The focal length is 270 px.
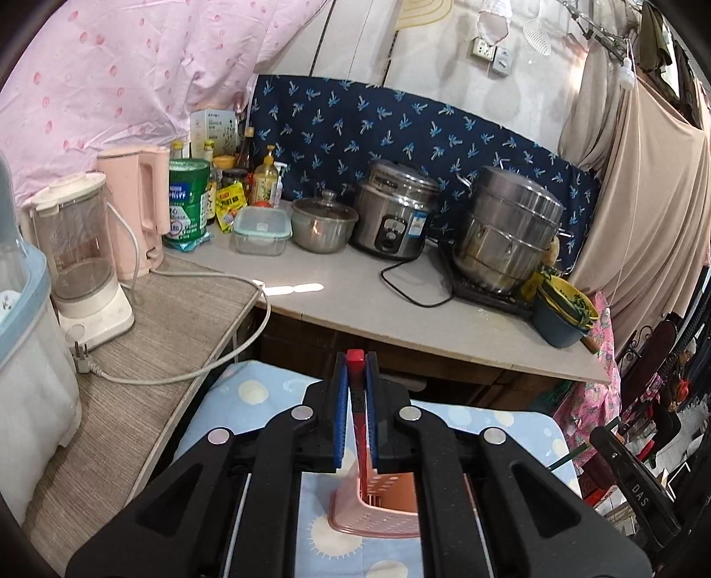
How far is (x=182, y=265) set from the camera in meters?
0.48

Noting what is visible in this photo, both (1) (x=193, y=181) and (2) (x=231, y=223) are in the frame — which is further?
(2) (x=231, y=223)

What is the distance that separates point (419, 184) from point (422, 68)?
1.912 ft

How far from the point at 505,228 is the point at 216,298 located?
67.7 centimetres

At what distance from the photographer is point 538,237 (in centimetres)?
60.3

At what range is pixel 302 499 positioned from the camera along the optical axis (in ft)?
0.84

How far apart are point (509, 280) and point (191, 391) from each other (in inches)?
30.19

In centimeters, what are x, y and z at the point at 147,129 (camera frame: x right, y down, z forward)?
(-49.6, -37.7, 42.2)

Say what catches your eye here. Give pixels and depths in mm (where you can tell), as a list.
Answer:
- grey counter (355,293): 615 mm
- red chopstick (355,363): 108 mm
- blender (80,253)
- rice cooker (391,213): 711 mm
- lidded steel bowl (321,222): 669 mm
- pink perforated utensil basket (381,507)

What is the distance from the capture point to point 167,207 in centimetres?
37.1

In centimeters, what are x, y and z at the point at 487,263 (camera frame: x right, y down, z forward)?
(35.4, -6.7, 67.6)

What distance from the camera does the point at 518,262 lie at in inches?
25.28

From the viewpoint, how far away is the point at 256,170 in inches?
30.65

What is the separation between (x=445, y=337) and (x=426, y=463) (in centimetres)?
53.9

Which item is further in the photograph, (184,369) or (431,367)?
(431,367)

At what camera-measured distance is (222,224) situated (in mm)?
709

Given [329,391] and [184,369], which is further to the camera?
[184,369]

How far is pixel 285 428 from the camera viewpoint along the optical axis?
0.07 meters
